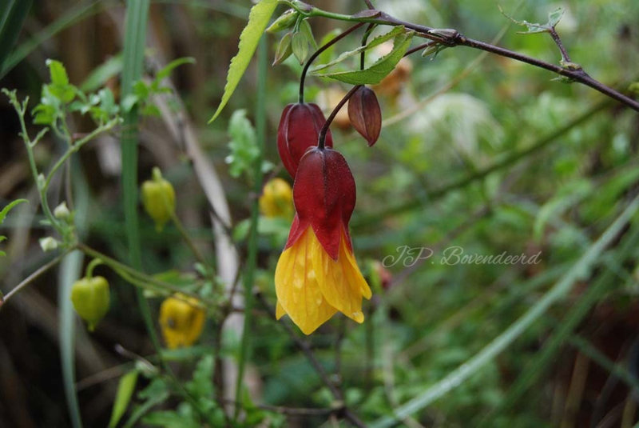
Could you estimate how far the abutilon flower near <321, 246> is from the camera? Answer: 11.9 inches
please estimate depth for the green leaf near <376, 67> Answer: 9.9 inches
Distance of the point at <298, 292> from the lens? Answer: 11.6 inches
depth of the point at <365, 98> Answer: 11.5 inches
I need to know if the yellow petal near <301, 285> is closer than 5.5 inches to the camera. Reply YES or NO. Answer: NO
Estimate the camera's range to the red calyx near <323, 198>. Answer: 11.7 inches
Calculate the distance from the yellow petal near <301, 285> to the green leaf near <376, 67>. Answer: 3.1 inches
Is the separation between the point at <5, 40> and the camera under 30 inches? Reply YES or NO. Answer: YES
